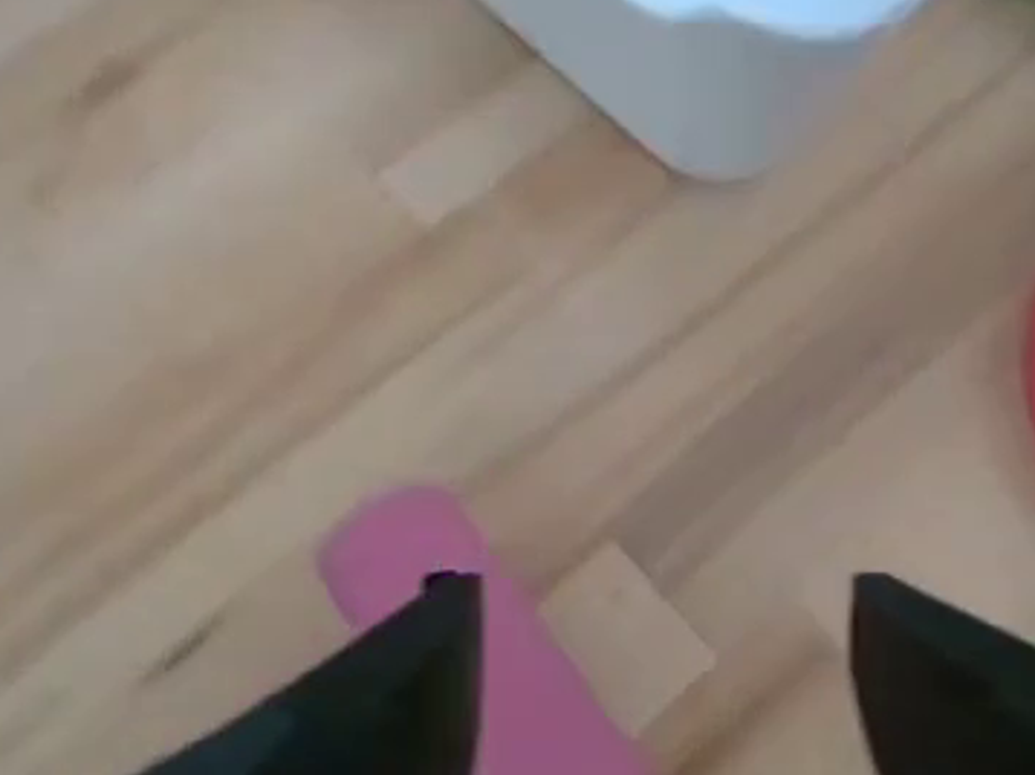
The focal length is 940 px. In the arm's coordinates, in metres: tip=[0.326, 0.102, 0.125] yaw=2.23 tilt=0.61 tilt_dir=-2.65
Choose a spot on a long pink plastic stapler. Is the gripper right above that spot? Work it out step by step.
Long pink plastic stapler: at (524, 727)
Where the gripper would land: (567, 666)
Offset right in the image ≈ -0.015 m
Offset up in the image ≈ -0.014 m
Image right, in the arm's axes = (cos(yaw), sin(yaw)) = (cos(2.23), sin(2.23)) = (-0.612, 0.790)
Image up, in the arm's axes = (-sin(yaw), cos(yaw)) = (-0.790, -0.612)
Move = offset right × image right + offset up × image up = -0.015 × (-0.612, 0.790) + (-0.014) × (-0.790, -0.612) = (0.020, -0.003) m
Target = tip + move = (0.326, 0.102) + (0.020, -0.003) = (0.346, 0.099) m
Distance to move = √(0.020² + (-0.003)²) = 0.02022 m
Lined up (within 0.02 m)? 0.02022 ≥ 0.02, so no
